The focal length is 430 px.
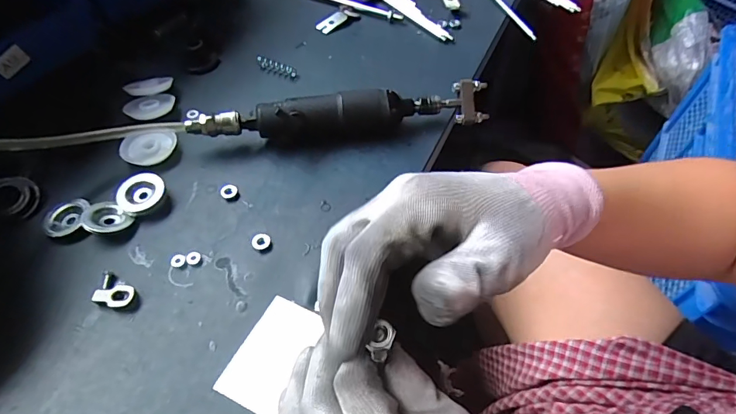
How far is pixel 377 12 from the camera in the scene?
0.577 metres

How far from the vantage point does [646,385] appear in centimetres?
37.8

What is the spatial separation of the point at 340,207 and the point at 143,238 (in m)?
0.165

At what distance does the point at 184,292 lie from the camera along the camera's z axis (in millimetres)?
329

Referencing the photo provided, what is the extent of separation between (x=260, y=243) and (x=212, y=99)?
212 mm

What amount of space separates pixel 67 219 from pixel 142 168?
73 mm

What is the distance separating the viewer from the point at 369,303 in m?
0.179

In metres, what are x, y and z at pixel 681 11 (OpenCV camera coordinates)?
(0.594, -0.371, 0.823)

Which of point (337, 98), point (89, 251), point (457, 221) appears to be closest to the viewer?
point (457, 221)

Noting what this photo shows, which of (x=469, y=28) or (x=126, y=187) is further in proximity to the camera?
(x=469, y=28)

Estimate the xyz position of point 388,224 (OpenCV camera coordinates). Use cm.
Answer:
(0.9, 0.7, 18.4)

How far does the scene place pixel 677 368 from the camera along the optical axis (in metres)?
0.379

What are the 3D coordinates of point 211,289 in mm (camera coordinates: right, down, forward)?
(-120, 63, 331)

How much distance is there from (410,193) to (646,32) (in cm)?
101.3

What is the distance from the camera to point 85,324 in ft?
1.030

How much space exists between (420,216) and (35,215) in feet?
1.157

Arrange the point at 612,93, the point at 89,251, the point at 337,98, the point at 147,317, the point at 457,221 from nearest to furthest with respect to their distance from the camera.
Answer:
the point at 457,221, the point at 147,317, the point at 89,251, the point at 337,98, the point at 612,93

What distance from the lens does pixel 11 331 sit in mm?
310

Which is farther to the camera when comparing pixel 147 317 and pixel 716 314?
pixel 716 314

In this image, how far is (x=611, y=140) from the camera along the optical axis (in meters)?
1.036

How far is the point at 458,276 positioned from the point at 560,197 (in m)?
0.086

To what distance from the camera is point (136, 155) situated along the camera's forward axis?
0.401 metres

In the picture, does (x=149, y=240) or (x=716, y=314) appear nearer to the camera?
(x=149, y=240)
